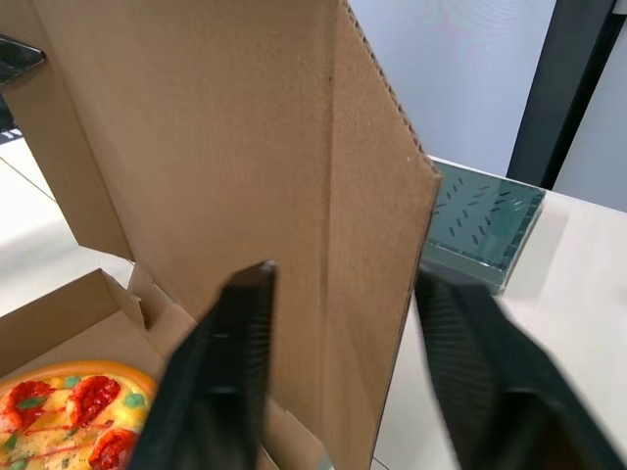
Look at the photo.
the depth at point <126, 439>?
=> 23.2 cm
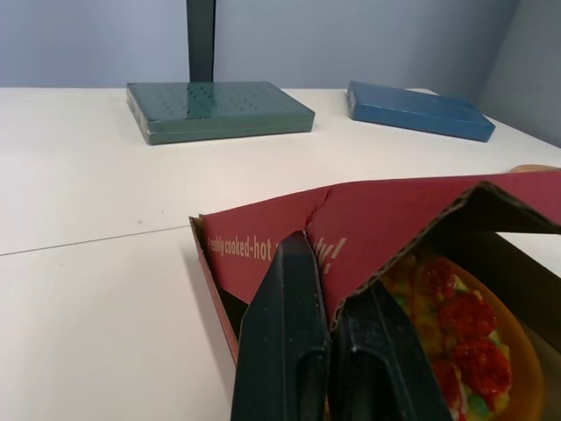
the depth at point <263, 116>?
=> 47.3 cm
